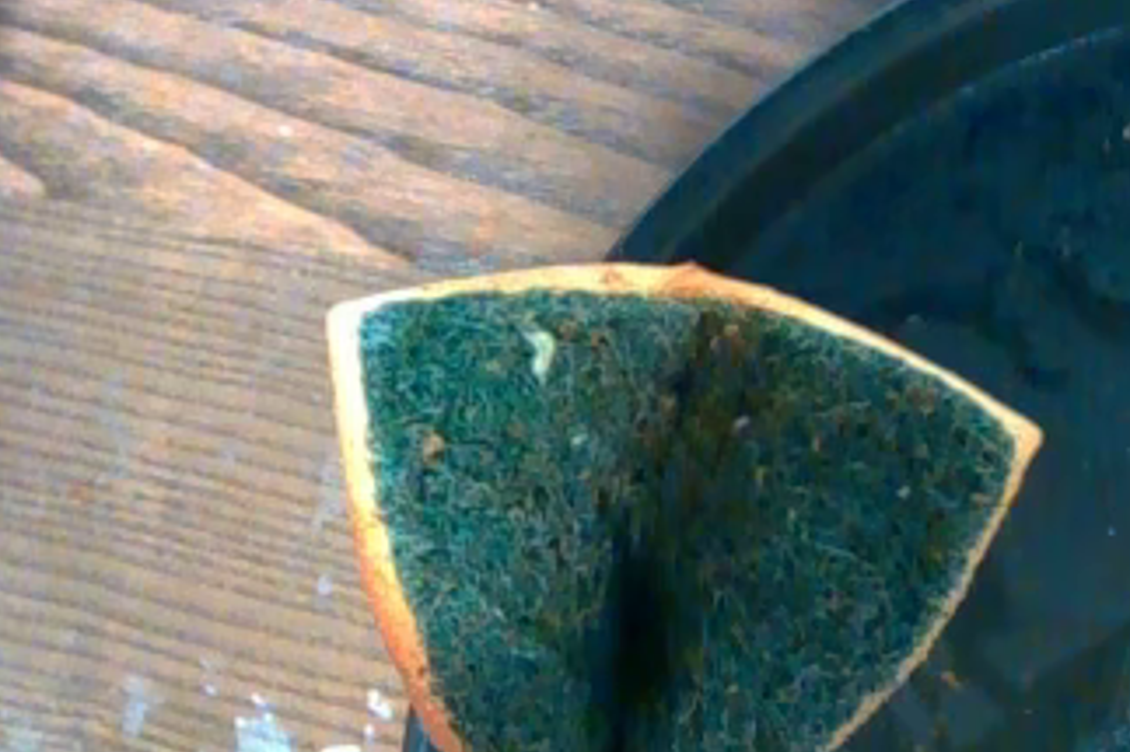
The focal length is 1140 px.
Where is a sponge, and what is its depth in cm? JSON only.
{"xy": [680, 484], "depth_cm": 8.4}
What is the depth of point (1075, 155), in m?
0.22
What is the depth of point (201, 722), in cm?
21.7
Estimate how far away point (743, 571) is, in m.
0.08
